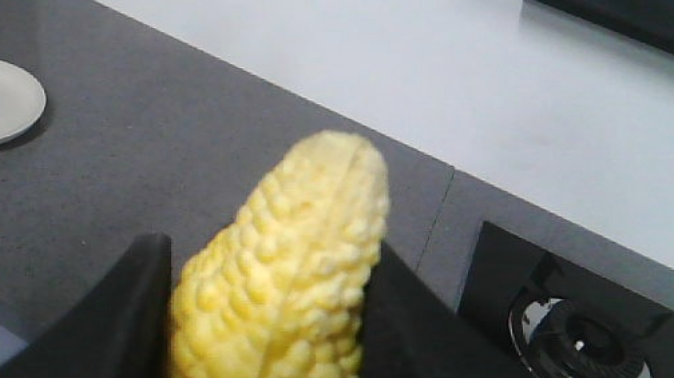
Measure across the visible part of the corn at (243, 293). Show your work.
Real span ≈ 2.9 cm
Edges: (179, 284), (359, 312)
Span in the image = sqrt((359 - 179)^2 + (312 - 284)^2) = 182 px
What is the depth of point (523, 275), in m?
0.880
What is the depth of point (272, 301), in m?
0.097
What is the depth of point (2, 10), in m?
1.120
